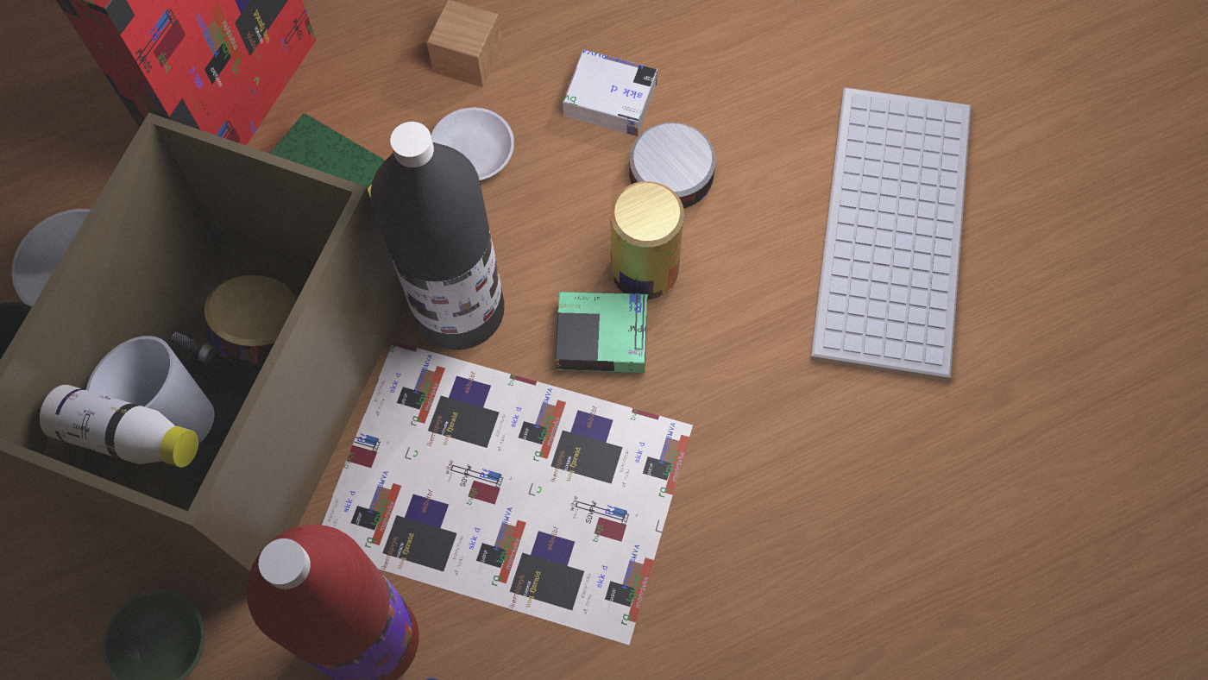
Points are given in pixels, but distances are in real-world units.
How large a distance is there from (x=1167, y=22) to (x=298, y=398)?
38.52 inches

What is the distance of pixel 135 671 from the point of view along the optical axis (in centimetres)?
109.7

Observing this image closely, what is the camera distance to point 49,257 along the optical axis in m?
1.253

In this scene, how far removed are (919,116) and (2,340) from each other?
35.51 inches

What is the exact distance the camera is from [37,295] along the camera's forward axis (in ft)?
4.036

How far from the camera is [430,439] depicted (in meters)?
1.184

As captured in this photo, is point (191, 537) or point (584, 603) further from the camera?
point (584, 603)

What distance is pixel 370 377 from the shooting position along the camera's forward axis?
1.208 m

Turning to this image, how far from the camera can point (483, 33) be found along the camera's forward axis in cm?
128.8

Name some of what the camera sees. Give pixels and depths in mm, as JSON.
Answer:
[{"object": "box", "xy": [601, 332], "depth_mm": 1194}]

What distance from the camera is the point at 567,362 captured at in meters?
1.190

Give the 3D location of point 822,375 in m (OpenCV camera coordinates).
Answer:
(0.206, 0.034, 1.204)

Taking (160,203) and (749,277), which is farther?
(749,277)

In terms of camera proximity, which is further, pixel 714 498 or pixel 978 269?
pixel 978 269

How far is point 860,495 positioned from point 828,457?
45 millimetres

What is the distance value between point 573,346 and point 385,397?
184 mm

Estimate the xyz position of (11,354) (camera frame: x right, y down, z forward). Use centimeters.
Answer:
(-45.6, 1.1, 98.3)

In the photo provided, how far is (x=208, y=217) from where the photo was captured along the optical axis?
47.54 inches
